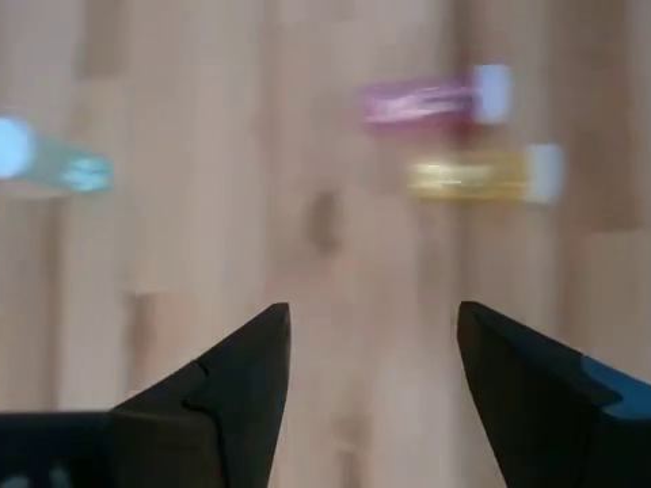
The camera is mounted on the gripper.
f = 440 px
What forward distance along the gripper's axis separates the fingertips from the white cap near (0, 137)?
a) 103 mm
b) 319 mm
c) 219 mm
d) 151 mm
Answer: a)
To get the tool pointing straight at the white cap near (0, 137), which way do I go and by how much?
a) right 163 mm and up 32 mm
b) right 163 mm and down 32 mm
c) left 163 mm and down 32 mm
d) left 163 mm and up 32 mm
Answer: d)
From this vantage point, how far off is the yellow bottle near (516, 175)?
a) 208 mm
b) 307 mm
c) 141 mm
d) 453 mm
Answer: a)
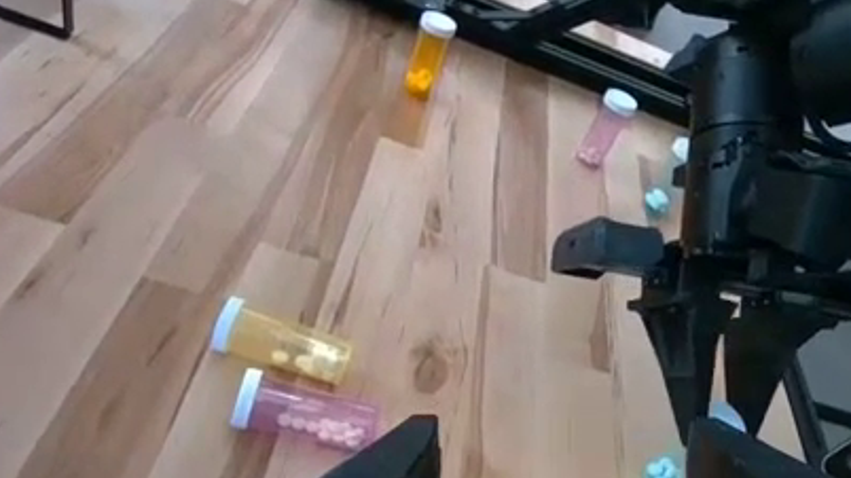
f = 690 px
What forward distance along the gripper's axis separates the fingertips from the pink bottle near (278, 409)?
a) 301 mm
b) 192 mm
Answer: b)
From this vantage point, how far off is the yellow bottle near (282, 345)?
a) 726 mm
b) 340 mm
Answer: b)
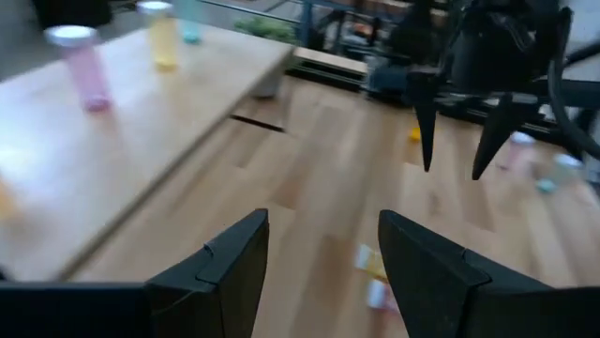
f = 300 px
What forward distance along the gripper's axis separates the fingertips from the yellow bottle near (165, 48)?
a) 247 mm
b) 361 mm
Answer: a)
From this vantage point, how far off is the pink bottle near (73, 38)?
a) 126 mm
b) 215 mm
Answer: b)
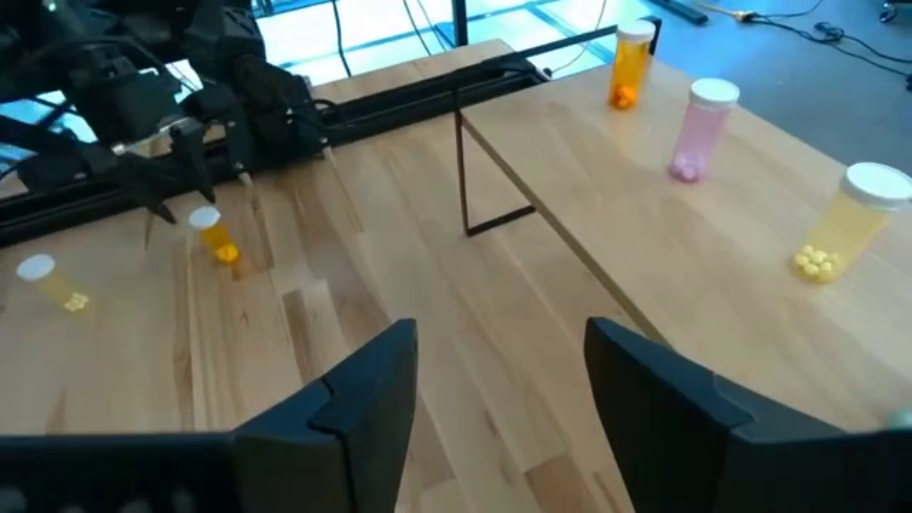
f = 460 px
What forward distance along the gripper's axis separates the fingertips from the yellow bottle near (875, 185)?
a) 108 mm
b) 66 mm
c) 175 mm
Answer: a)
